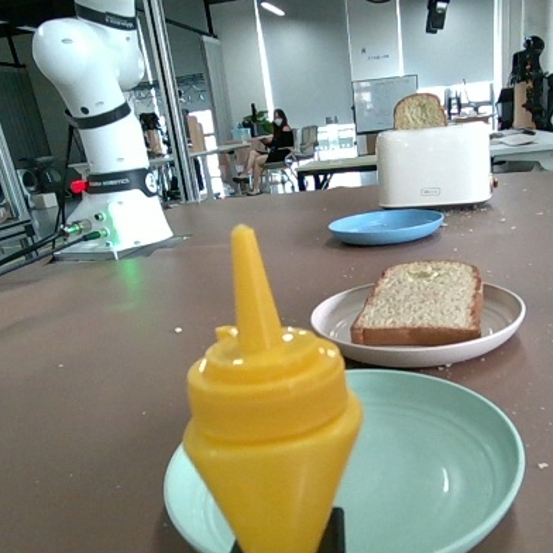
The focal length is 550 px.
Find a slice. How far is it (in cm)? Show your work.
Pixel: (421, 301)
Opposite edges: (364, 304), (483, 304)
Size in pixels = 483 - 364 = 119 px
True size ≈ 11.1 cm
Depth = focal length * true size / size in pixels = 550 * 11.1 / 119 = 51.3 cm
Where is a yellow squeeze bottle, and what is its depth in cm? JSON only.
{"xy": [271, 422], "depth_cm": 10.5}
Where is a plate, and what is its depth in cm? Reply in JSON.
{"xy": [488, 322], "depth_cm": 50.9}
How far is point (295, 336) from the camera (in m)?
0.12
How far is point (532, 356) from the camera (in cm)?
45.3
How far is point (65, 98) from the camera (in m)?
0.94
